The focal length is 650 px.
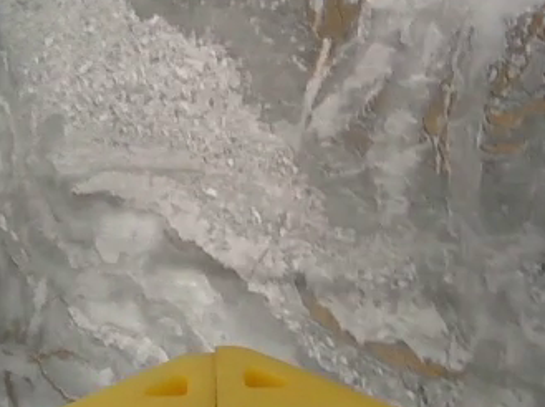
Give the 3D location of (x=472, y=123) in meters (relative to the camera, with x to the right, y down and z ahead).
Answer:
(0.041, -0.017, 0.136)

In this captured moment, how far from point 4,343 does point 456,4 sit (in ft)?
0.531

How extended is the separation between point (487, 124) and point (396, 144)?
19 millimetres

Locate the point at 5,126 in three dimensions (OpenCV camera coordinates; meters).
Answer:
(-0.092, -0.026, 0.215)

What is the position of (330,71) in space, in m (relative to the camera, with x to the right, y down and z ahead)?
(0.014, -0.032, 0.155)

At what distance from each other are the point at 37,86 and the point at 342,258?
0.124m

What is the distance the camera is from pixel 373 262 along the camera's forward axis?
0.143m

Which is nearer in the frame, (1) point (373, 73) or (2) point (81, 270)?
(1) point (373, 73)

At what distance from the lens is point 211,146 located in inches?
6.66

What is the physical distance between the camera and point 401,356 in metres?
0.138

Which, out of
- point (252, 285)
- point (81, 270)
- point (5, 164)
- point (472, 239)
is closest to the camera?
point (472, 239)

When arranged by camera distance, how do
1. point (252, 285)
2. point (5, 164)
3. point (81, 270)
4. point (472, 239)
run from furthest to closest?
point (5, 164), point (81, 270), point (252, 285), point (472, 239)

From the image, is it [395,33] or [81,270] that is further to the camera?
[81,270]

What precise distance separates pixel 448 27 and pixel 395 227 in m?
0.045

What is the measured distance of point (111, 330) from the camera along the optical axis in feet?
0.583

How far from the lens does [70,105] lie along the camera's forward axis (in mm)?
200

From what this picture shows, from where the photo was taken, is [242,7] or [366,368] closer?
[366,368]

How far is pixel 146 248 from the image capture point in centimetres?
17.5

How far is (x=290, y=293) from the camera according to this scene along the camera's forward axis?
152 mm

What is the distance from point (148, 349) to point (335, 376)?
2.07 inches

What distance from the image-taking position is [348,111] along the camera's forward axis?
0.151 meters

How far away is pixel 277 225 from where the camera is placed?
0.512ft
